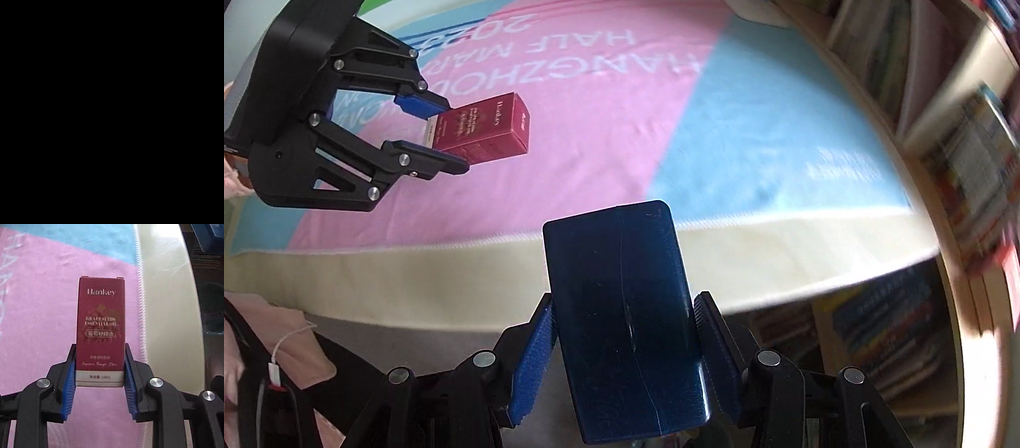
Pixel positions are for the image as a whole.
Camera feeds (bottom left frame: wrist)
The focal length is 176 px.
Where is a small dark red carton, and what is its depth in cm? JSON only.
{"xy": [100, 328], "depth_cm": 10.0}
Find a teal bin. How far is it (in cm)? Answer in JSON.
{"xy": [216, 311], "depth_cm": 75.0}
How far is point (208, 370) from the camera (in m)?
0.76
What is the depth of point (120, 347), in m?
0.10
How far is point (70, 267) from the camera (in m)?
0.24
